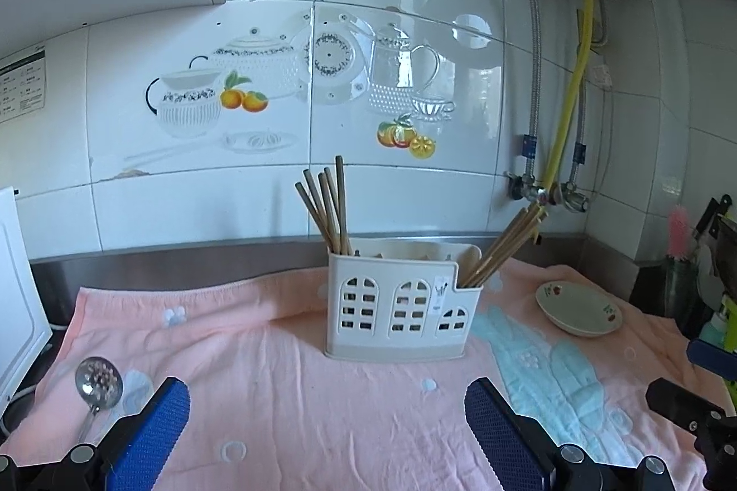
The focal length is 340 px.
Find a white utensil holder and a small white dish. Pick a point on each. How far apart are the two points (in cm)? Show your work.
White utensil holder: pixel (396, 307), depth ≈ 39.9 cm
Small white dish: pixel (579, 309), depth ≈ 53.2 cm
Difference in the image plane ≈ 40.4 cm
Depth difference = 53.2 - 39.9 = 13.3 cm
Distance = sqrt(difference in the image plane^2 + depth difference^2) = sqrt(40.4^2 + 13.3^2) = 42.5 cm
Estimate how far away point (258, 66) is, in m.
0.391
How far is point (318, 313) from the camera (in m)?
0.525
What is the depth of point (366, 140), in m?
0.471
